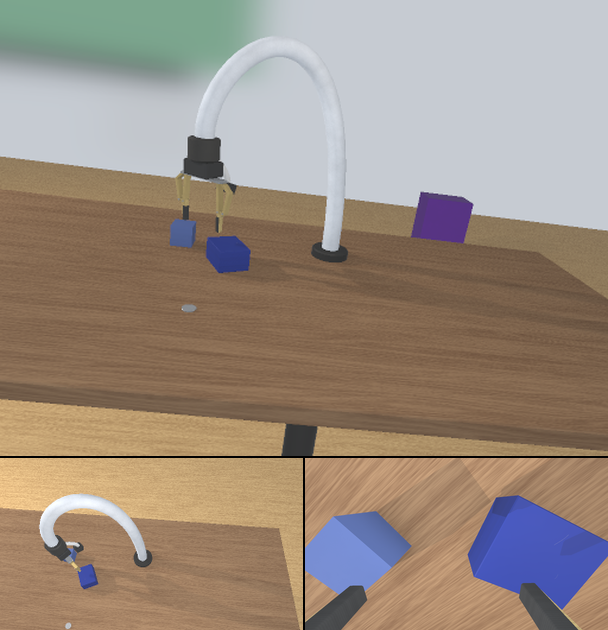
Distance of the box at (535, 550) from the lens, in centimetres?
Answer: 9.6 cm.
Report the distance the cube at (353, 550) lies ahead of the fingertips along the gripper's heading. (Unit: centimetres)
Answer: 1.7 cm.
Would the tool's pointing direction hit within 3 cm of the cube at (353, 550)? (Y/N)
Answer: N.
